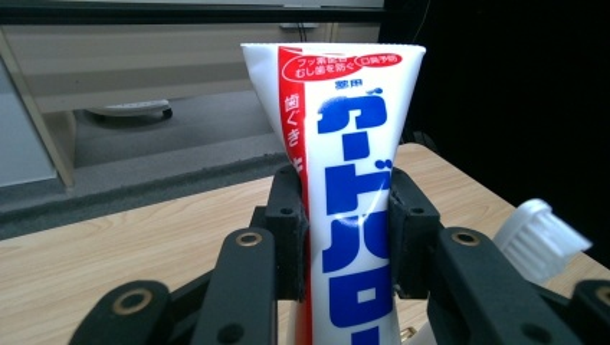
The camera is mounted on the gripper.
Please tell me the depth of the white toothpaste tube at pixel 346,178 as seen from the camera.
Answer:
Maybe 88 mm.
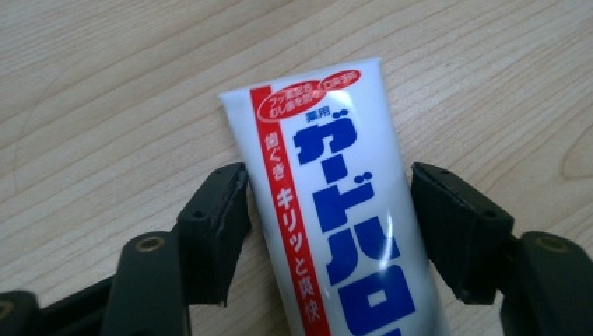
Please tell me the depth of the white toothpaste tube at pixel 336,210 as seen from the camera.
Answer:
Maybe 87 mm.
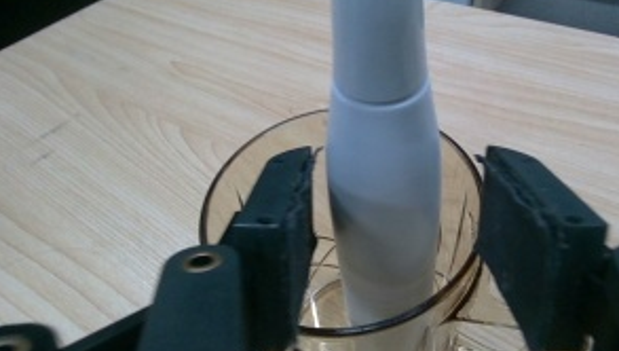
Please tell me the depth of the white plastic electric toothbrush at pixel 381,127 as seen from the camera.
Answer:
Maybe 75 mm.
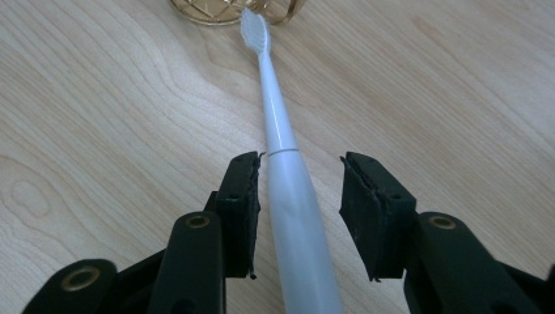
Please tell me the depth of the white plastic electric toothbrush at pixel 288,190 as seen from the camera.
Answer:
Maybe 134 mm.
